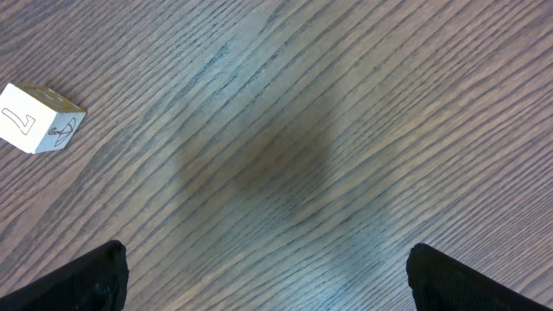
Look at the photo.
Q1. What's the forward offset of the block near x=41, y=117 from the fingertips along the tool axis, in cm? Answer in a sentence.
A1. Counting only the direction the gripper points, the block near x=41, y=117 is ahead of the jaw tips by 8.1 centimeters.

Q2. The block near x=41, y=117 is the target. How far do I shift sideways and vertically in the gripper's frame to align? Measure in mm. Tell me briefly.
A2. It's 134 millimeters to the left and 24 millimeters up.

